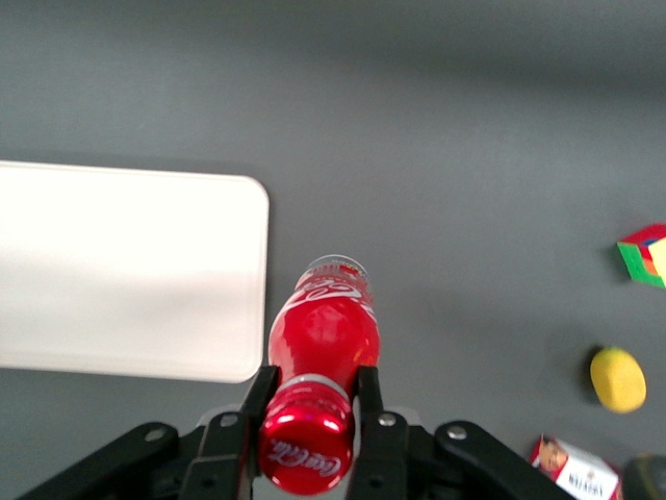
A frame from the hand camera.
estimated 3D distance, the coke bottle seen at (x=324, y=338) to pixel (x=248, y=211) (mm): 344
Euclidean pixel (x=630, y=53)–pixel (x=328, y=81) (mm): 356
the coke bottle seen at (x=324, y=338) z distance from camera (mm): 168
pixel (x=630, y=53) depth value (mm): 466
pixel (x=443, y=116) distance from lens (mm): 477
